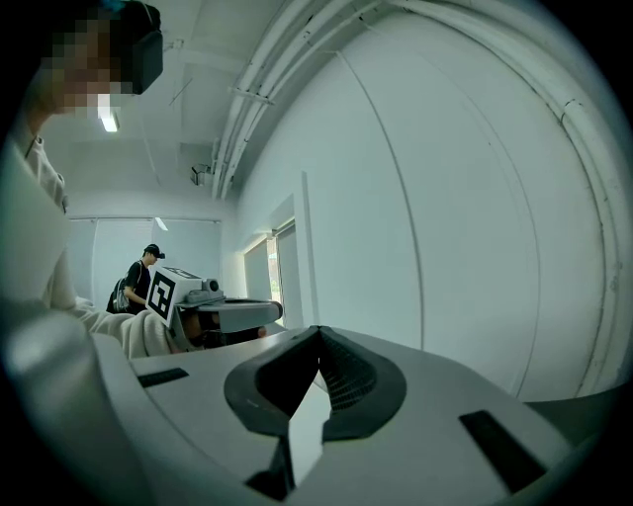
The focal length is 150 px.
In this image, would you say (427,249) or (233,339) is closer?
(233,339)

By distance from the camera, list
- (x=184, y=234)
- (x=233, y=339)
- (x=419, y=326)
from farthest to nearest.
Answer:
(x=184, y=234), (x=419, y=326), (x=233, y=339)

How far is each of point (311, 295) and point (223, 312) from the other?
55.0 centimetres

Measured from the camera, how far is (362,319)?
1.688 feet

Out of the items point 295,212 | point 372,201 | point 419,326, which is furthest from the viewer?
point 295,212

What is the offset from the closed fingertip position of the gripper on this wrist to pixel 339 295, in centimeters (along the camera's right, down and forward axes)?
(8.9, 10.7, 49.2)

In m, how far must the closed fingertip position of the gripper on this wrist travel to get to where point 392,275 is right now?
0.40

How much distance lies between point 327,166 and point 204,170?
256.4 cm

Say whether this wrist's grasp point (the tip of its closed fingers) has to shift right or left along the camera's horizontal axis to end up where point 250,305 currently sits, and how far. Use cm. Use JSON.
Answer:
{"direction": "left", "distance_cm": 8.3}

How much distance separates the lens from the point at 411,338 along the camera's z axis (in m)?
0.38

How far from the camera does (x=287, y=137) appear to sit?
1.00 meters

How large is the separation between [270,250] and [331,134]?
3.912ft

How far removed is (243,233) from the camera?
191.7cm

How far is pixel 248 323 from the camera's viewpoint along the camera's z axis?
175 mm

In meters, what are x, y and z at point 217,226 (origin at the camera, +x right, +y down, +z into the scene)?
(-1.791, -0.511, 2.298)

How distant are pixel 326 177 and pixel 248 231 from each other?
4.488 feet

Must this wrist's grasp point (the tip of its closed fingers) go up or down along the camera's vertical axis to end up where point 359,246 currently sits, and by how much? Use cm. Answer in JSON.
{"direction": "up", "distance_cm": 8.7}

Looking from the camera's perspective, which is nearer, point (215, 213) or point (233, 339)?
point (233, 339)

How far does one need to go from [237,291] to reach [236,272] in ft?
1.07

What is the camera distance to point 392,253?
439 millimetres

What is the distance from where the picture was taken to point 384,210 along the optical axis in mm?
455

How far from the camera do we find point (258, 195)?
1.46 m

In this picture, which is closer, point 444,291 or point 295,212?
point 444,291

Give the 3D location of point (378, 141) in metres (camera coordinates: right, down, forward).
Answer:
(0.214, -0.418, 0.449)

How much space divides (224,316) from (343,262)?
1.555ft

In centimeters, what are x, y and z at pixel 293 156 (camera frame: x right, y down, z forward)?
(-18.1, -68.3, 91.1)

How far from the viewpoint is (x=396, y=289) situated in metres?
0.43
